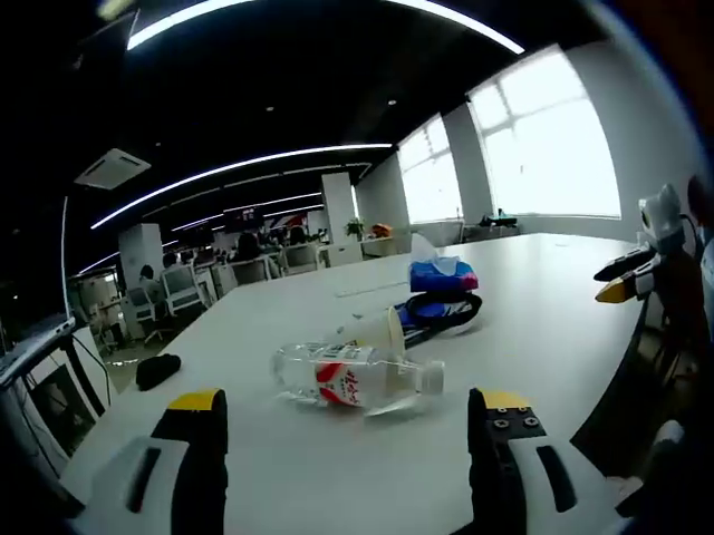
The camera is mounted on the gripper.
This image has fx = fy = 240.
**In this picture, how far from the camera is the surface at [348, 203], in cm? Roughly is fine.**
~556 centimetres

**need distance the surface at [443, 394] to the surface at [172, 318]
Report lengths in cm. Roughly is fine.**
~330 centimetres

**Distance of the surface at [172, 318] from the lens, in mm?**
~2375 millimetres

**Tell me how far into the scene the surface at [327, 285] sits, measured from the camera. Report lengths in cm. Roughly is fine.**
~81 centimetres

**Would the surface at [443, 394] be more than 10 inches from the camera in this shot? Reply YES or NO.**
NO

